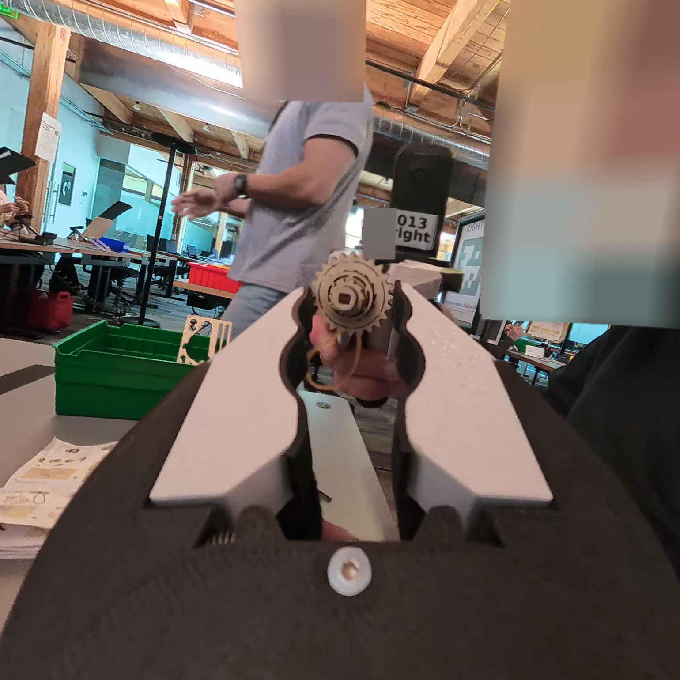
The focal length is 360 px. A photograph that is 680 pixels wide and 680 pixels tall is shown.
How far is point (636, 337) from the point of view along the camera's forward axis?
0.293m

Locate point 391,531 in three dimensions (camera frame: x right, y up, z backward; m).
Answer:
(0.064, -0.229, -0.438)

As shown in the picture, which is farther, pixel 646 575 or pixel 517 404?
pixel 517 404

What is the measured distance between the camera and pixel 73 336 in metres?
0.563

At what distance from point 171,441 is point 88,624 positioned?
0.029m

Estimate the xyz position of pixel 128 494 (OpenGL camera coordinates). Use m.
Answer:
(-0.037, -0.027, -0.065)

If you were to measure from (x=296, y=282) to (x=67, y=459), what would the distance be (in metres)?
0.768

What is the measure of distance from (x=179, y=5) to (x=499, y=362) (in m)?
4.665

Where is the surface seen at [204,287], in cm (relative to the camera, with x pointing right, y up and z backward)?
(-68.7, 27.7, -183.9)

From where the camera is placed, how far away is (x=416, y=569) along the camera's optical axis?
0.050 m

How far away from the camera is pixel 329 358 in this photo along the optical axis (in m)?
0.231

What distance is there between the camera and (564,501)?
0.061 meters

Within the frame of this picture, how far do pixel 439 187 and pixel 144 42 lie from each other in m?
4.483

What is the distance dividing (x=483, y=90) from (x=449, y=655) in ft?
16.409

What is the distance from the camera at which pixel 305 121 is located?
40.93 inches

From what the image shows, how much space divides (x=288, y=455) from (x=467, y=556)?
3.5 centimetres

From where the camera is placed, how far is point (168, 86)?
12.918 feet

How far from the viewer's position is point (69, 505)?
0.064 metres

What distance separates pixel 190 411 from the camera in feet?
0.265
